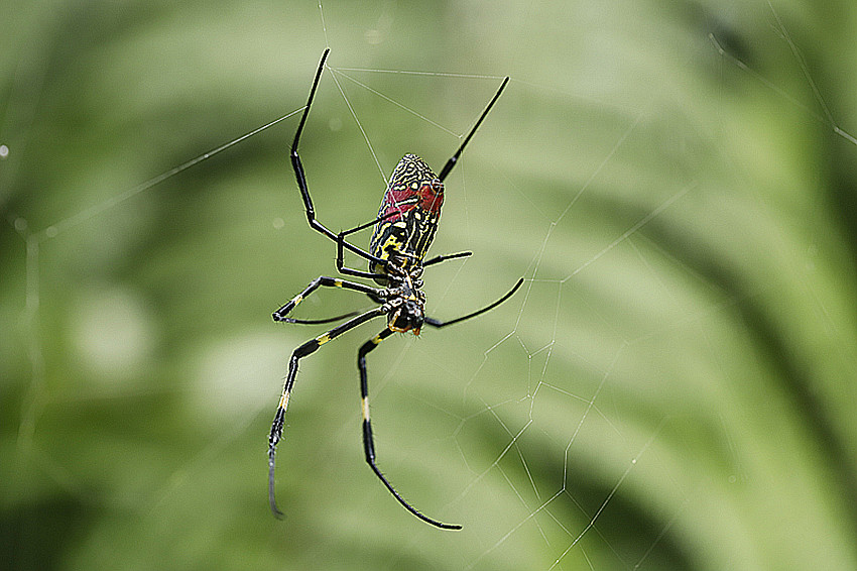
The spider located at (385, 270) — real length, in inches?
roughly 3.1in
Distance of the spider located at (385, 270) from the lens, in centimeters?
roughly 17.6cm
